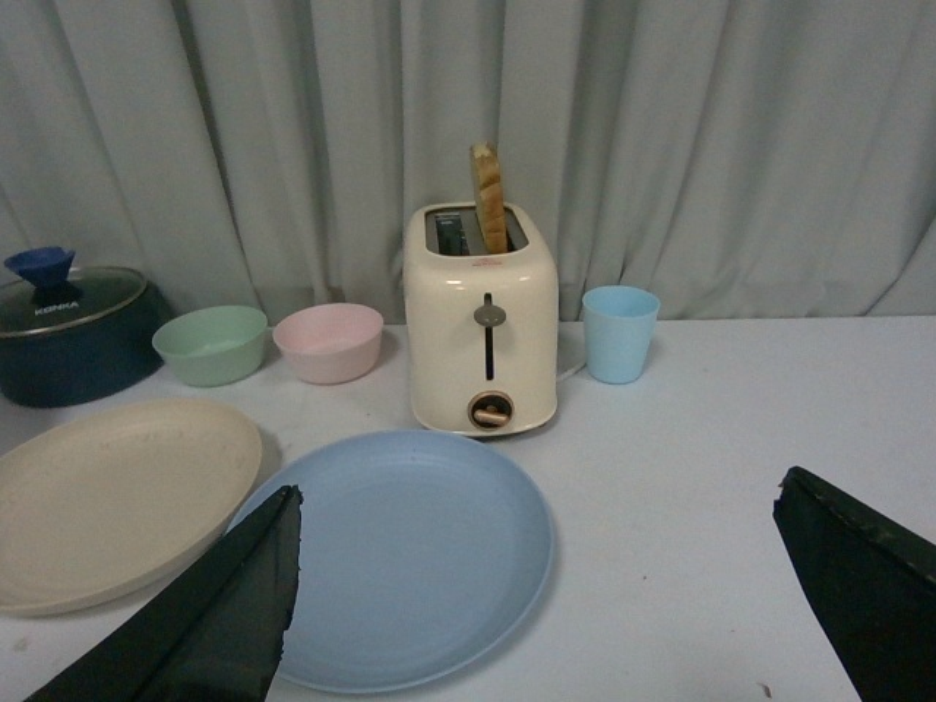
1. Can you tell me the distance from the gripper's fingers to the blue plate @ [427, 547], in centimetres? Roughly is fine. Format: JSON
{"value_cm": 34}
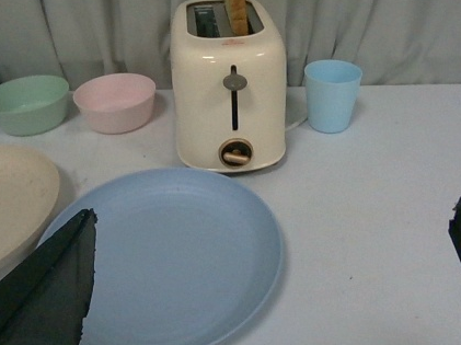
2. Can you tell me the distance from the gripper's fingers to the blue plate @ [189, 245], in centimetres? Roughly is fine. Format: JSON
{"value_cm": 35}
